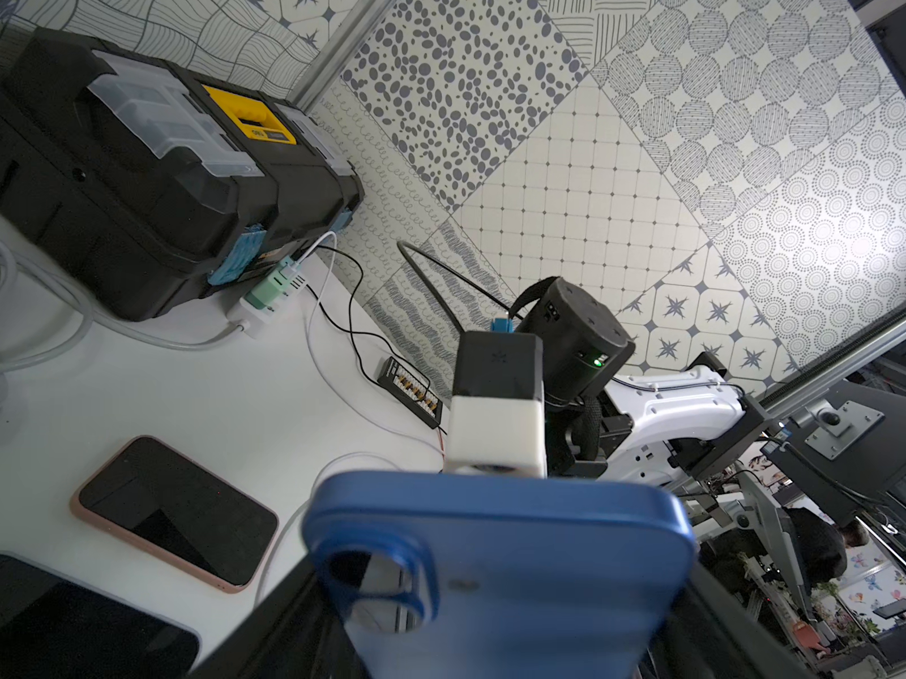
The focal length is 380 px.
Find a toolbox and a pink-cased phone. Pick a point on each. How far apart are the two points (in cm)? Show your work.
Toolbox: pixel (168, 177), depth ≈ 34.2 cm
Pink-cased phone: pixel (85, 515), depth ≈ 28.6 cm
Gap in the image plane ≈ 26.0 cm
Depth gap = 34.2 - 28.6 = 5.6 cm
Distance = √(gap in the image plane² + depth gap²) = √(26.0² + 5.6²) = 26.6 cm
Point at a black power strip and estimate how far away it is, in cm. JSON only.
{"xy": [398, 380], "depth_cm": 71.1}
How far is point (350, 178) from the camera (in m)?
0.659
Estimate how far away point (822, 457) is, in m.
0.708
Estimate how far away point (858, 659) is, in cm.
242.7
